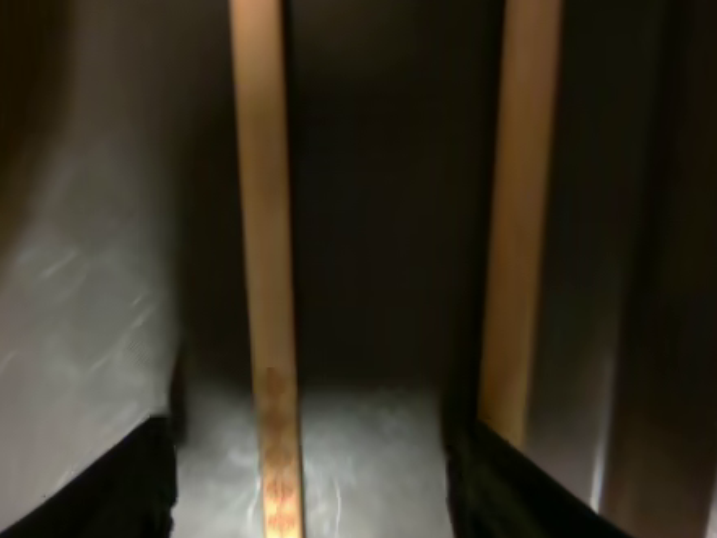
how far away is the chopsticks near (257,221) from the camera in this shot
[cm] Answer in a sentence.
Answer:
The camera is separated from the chopsticks near (257,221) by 8.8 centimetres.
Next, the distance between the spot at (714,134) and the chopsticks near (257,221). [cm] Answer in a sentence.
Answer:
The spot at (714,134) and the chopsticks near (257,221) are 7.7 centimetres apart.
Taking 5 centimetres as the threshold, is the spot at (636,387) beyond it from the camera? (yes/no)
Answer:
yes
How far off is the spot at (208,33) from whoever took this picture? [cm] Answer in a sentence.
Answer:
Seen from the camera, the spot at (208,33) lies at a depth of 8.2 centimetres.
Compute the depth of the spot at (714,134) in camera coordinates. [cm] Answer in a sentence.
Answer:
The picture puts the spot at (714,134) at a depth of 9.3 centimetres.
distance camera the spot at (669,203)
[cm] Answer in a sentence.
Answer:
From where the picture was taken, the spot at (669,203) is about 9.6 centimetres away.
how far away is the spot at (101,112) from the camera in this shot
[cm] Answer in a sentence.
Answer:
The camera sees the spot at (101,112) at a depth of 8.4 centimetres.
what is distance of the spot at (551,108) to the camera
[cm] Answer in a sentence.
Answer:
The depth at the spot at (551,108) is 8.9 centimetres.
